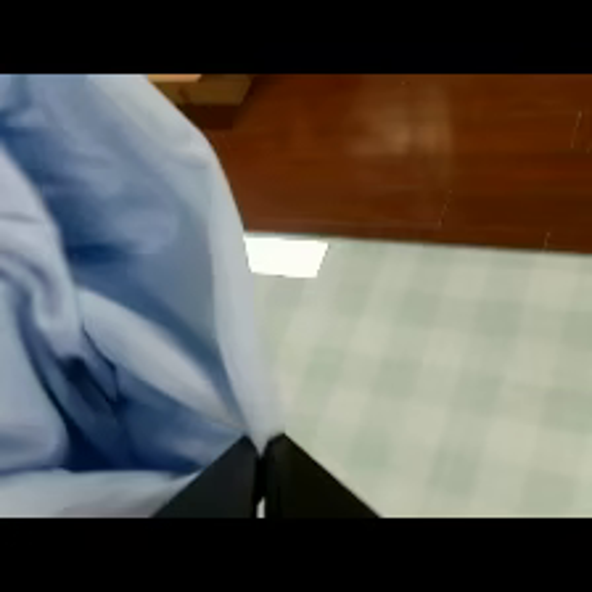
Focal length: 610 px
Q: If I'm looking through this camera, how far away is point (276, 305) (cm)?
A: The camera is 65.4 cm from point (276, 305).
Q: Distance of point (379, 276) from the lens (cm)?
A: About 61.8 cm from the camera.
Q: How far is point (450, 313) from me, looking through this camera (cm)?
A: It's roughly 56.9 cm from the lens.
